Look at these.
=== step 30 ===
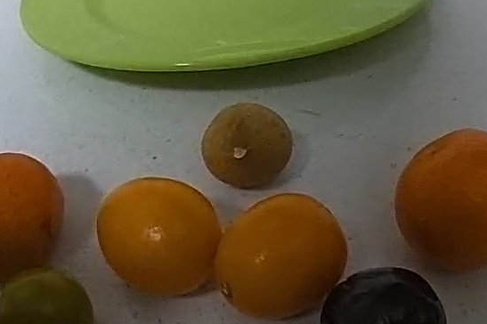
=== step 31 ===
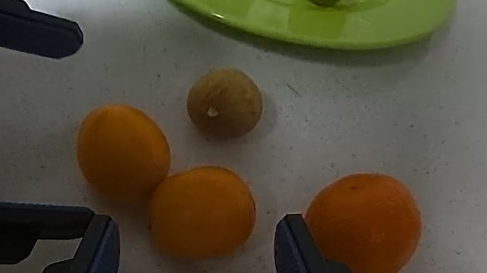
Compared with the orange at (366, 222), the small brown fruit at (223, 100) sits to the left in the photo.
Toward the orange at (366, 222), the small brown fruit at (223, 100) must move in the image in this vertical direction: down.
